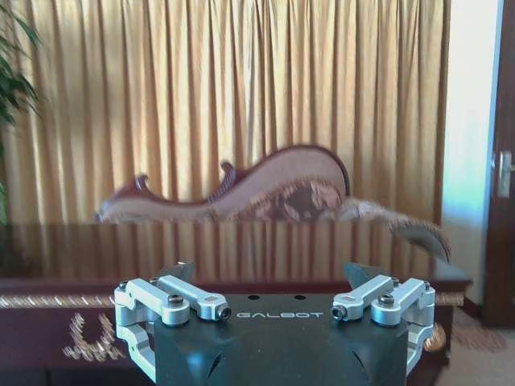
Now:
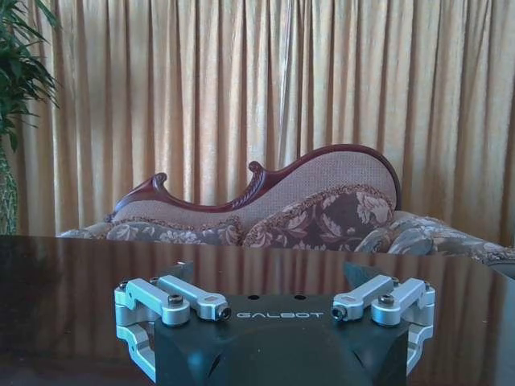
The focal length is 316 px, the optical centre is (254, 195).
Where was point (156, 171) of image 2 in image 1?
[136, 173]
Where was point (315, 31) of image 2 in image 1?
[274, 45]
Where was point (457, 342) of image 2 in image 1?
[334, 255]
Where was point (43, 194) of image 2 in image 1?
[27, 198]
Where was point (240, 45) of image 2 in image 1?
[208, 57]
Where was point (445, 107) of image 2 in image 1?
[386, 109]
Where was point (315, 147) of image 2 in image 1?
[278, 147]
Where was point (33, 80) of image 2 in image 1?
[15, 92]
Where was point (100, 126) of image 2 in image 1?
[81, 133]
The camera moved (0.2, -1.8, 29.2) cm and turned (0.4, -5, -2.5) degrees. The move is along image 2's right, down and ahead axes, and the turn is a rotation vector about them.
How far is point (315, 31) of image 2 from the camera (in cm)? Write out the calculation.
Match in image 1: (274, 45)
Lens distortion: small
With the camera's turn undone = (274, 45) rotated by (-0.4, 5, 2.5) degrees = (308, 48)
Parallax in y = 48 - 31 = 17 px
Pixels from centre = 48 - 195 = -147 px
Depth = (focal length * move down - pixels from centre * move ahead) / parallax = (316 * (-1.8) - (-147) * 29.2) / 17 = (-568.8 - (-4292.4)) / 17 = 3723.6 / 17 = 219.0 cm
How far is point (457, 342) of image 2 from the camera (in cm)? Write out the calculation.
Match in image 1: (334, 255)
Lens distortion: small
With the camera's turn undone = (334, 255) rotated by (-0.4, 5, 2.5) degrees = (361, 263)
Parallax in x = 361 - 457 = -96 px
Pixels from centre = 361 - 254 = 107 px
Depth = (focal length * move right - pixels from centre * move ahead) / parallax = (316 * 0.2 - 107 * 29.2) / (-96) = (63.2 - 3124.4) / (-96) = -3061.2 / (-96) = 31.9 cm
